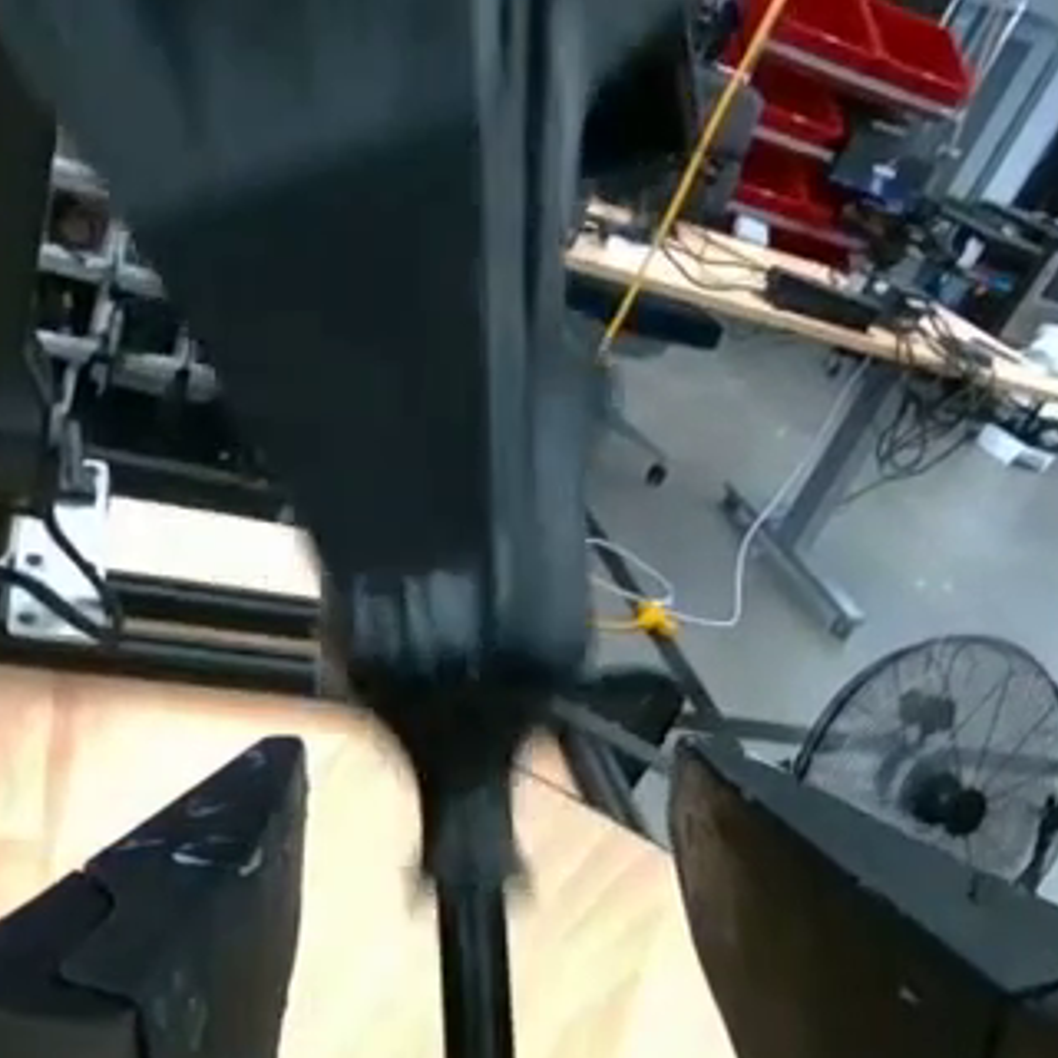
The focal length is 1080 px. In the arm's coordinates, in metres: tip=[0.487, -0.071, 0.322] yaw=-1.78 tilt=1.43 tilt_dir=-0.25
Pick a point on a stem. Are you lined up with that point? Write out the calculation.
Stem: at (471, 953)
Spot straight below the gripper: (484, 780)
Offset right in the picture ≈ -0.005 m
Offset up in the picture ≈ -0.026 m
Picture right, in the arm's axes = (cos(yaw), sin(yaw)) = (cos(-1.78), sin(-1.78)) = (-0.208, -0.978)
Picture up, in the arm's axes = (-sin(yaw), cos(yaw)) = (0.978, -0.208)
Move = offset right × picture right + offset up × picture up = -0.005 × (-0.208, -0.978) + (-0.026) × (0.978, -0.208) = (-0.024, 0.010) m
Goal = tip + move = (0.487, -0.071) + (-0.024, 0.010) = (0.463, -0.061) m
Length of the move = √((-0.024)² + 0.010²) = 0.026 m
Lined up (within 0.02 m)? 0.026 ≥ 0.02, so no
